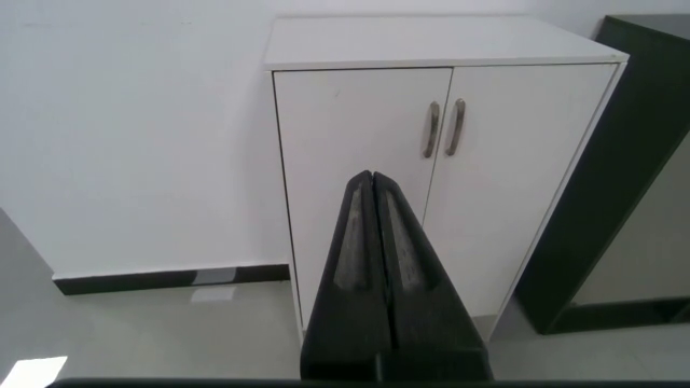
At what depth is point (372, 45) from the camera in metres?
0.479

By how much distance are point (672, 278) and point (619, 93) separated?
48.3 centimetres

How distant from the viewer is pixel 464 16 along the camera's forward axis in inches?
24.34

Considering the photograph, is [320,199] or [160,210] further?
[160,210]

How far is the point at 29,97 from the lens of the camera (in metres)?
0.629

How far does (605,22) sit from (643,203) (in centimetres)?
34.2

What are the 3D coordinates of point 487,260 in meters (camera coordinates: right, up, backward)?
(0.289, -0.123, -0.702)

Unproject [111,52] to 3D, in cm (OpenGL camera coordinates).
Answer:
(-39.9, 25.2, -59.8)

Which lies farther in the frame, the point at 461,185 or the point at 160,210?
the point at 160,210

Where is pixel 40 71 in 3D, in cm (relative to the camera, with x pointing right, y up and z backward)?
(-52.7, 22.1, -60.5)

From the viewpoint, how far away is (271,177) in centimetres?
78.1

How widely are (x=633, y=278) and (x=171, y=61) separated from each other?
1048 millimetres

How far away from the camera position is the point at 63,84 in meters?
0.621

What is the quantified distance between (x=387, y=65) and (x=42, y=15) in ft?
1.842

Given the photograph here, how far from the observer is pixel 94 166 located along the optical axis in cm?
73.0

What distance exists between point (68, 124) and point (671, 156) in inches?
41.70

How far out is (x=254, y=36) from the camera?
2.004 feet

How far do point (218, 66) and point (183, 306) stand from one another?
649 millimetres

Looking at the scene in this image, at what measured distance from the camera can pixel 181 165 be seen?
754 mm

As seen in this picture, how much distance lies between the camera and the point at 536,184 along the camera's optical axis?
1.928 ft

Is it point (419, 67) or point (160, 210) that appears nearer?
point (419, 67)
